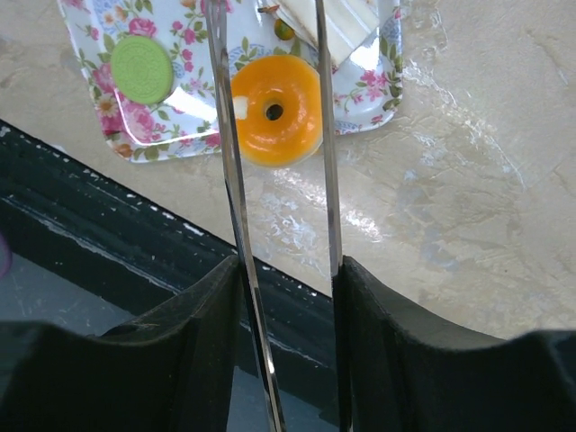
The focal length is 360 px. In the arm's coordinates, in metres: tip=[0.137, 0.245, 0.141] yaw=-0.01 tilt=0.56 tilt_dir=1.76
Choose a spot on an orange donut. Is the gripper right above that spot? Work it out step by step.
Orange donut: pixel (276, 87)
Spot straight below the gripper: (314, 190)
Offset right in the picture ≈ -0.021 m
Offset up in the picture ≈ 0.073 m
Picture right, in the arm's axes = (cos(yaw), sin(yaw)) = (cos(-0.01), sin(-0.01)) = (1.000, -0.010)
Picture up, in the arm's axes = (-sin(yaw), cos(yaw)) = (0.010, 1.000)
Move = offset right · picture right + offset up · picture up = -0.021 · (1.000, -0.010) + 0.073 · (0.010, 1.000) = (-0.020, 0.073) m
New position = tip + move = (0.137, 0.245) + (-0.020, 0.073) = (0.117, 0.318) m
Length of the move = √((-0.020)² + 0.073²) = 0.076 m
Lined up (within 0.02 m)? 0.076 ≥ 0.02, so no
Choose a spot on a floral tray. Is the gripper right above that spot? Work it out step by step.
Floral tray: pixel (175, 128)
Spot straight below the gripper: (314, 190)
Offset right in the picture ≈ -0.104 m
Offset up in the picture ≈ 0.046 m
Picture right, in the arm's axes = (cos(yaw), sin(yaw)) = (cos(-0.01), sin(-0.01)) = (1.000, -0.010)
Picture up, in the arm's axes = (-sin(yaw), cos(yaw)) = (0.010, 1.000)
Move = offset right · picture right + offset up · picture up = -0.104 · (1.000, -0.010) + 0.046 · (0.010, 1.000) = (-0.104, 0.047) m
New position = tip + move = (0.137, 0.245) + (-0.104, 0.047) = (0.033, 0.292) m
Length of the move = √((-0.104)² + 0.047²) = 0.114 m
Lined up (within 0.02 m)? 0.114 ≥ 0.02, so no
